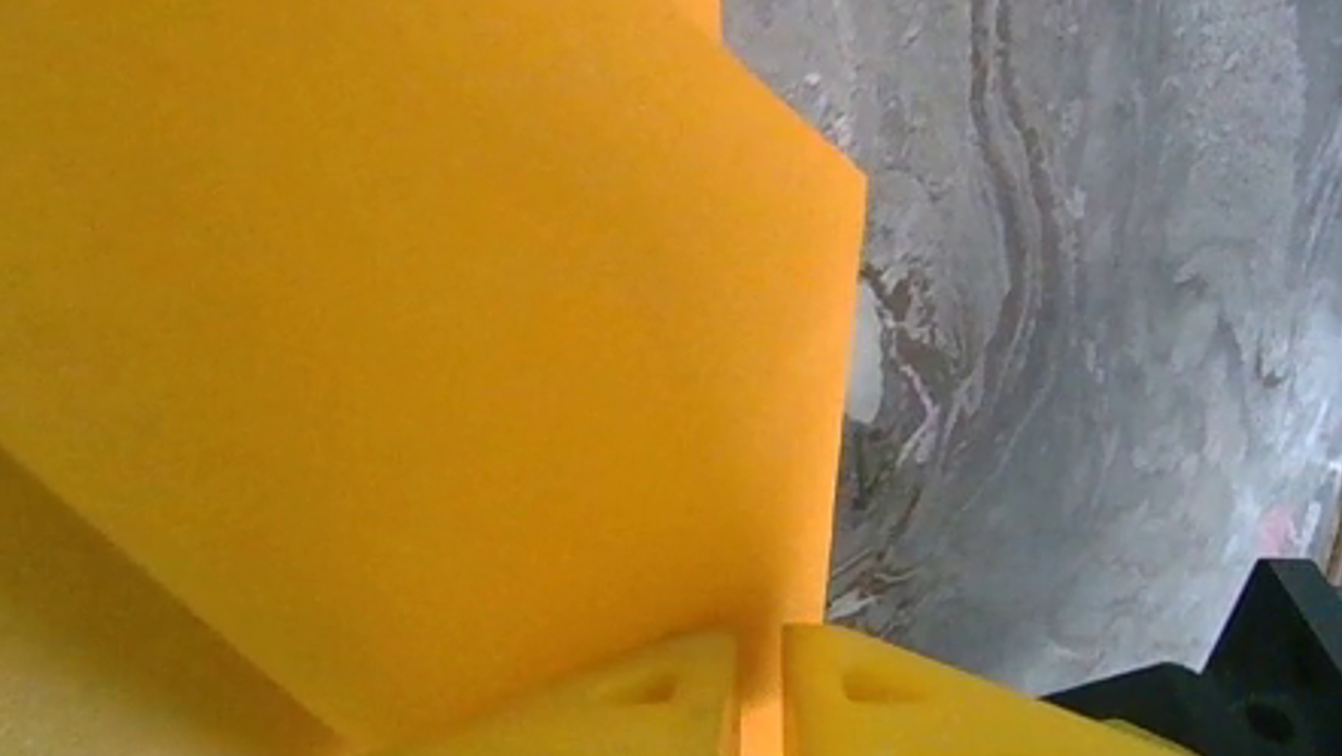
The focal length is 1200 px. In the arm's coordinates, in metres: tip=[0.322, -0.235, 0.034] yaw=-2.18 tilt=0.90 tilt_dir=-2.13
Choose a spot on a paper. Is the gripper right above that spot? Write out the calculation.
Paper: at (302, 214)
Spot straight below the gripper: (574, 586)
Offset right in the picture ≈ -0.026 m
Offset up in the picture ≈ 0.046 m
Picture right, in the arm's axes = (cos(yaw), sin(yaw)) = (cos(-2.18), sin(-2.18)) = (-0.572, -0.820)
Picture up, in the arm's axes = (-sin(yaw), cos(yaw)) = (0.820, -0.572)
Move = offset right × picture right + offset up × picture up = -0.026 × (-0.572, -0.820) + 0.046 × (0.820, -0.572) = (0.053, -0.005) m
Target = tip + move = (0.322, -0.235) + (0.053, -0.005) = (0.375, -0.240) m
Distance to move = √(0.053² + (-0.005)²) = 0.053 m
Lined up (within 0.02 m)? 0.053 ≥ 0.02, so no
